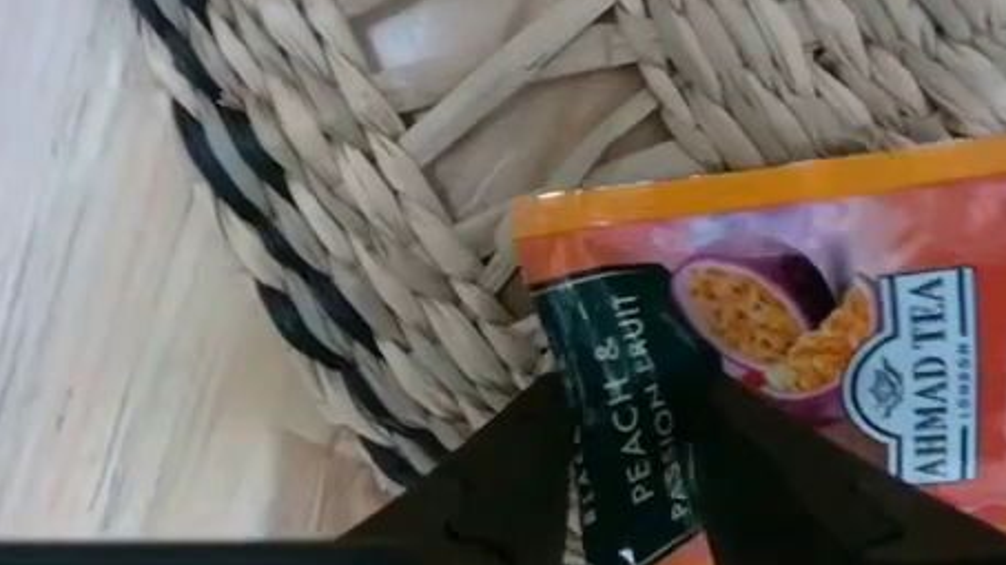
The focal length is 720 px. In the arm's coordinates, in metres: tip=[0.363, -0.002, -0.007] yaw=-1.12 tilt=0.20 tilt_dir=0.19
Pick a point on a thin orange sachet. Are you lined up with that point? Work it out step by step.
Thin orange sachet: pixel (827, 275)
Spot straight below the gripper: (635, 407)
Gap right in the picture ≈ 0.025 m
Gap up in the picture ≈ 0.021 m
Picture right, in the arm's axes = (cos(yaw), sin(yaw)) = (cos(-1.12), sin(-1.12)) = (0.436, -0.900)
Picture up, in the arm's axes = (-sin(yaw), cos(yaw)) = (0.900, 0.436)
Move = gap right · picture right + gap up · picture up = 0.025 · (0.436, -0.900) + 0.021 · (0.900, 0.436) = (0.030, -0.013) m
Goal = tip + move = (0.363, -0.002) + (0.030, -0.013) = (0.393, -0.015) m
Length of the move = √(0.030² + (-0.013)²) = 0.033 m
Lined up (within 0.02 m)? 0.033 ≥ 0.02, so no
